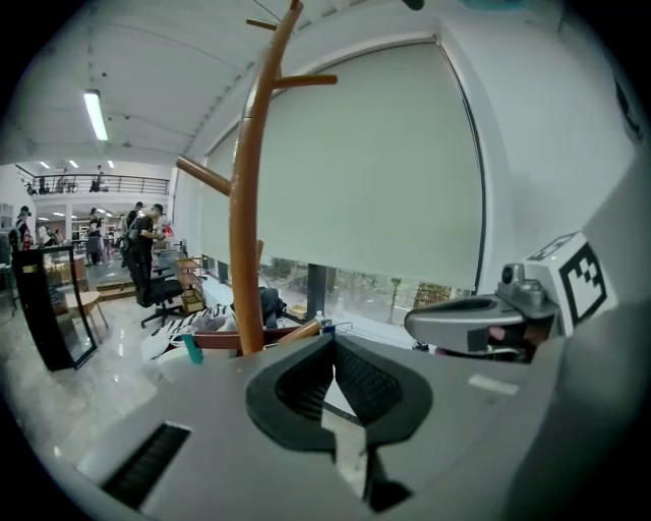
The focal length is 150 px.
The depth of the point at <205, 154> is 2.093 metres.
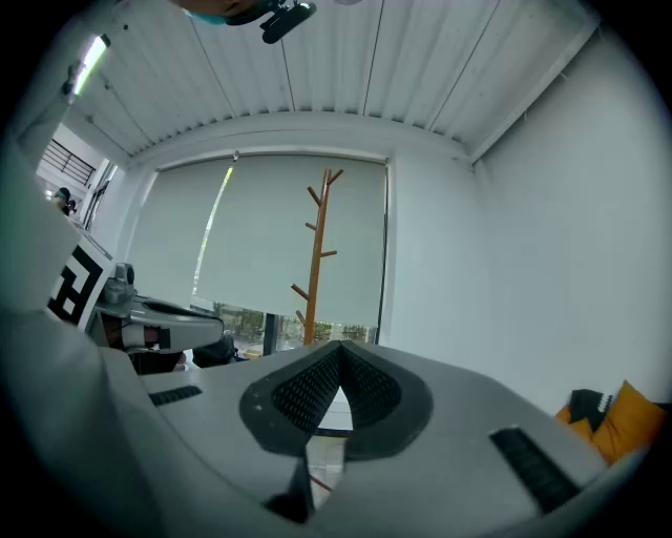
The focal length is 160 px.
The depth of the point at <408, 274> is 1.139 metres.
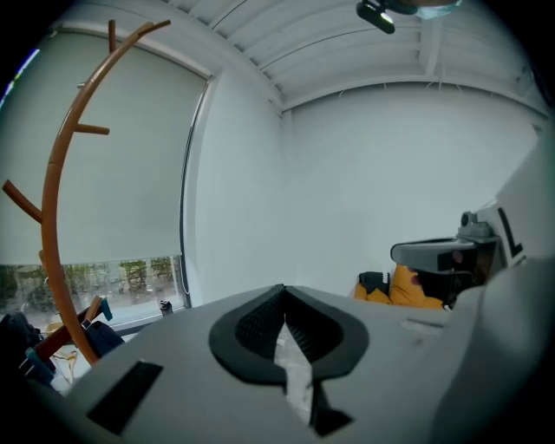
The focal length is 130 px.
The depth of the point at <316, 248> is 1.439 metres.
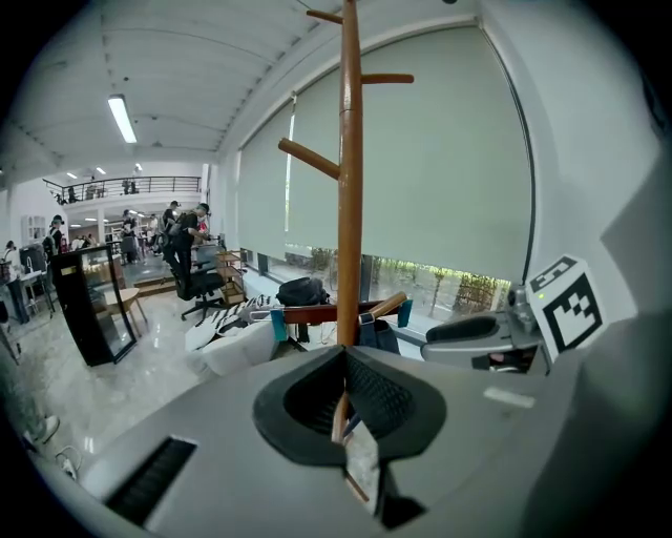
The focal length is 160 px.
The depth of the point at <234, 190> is 2.468 metres.
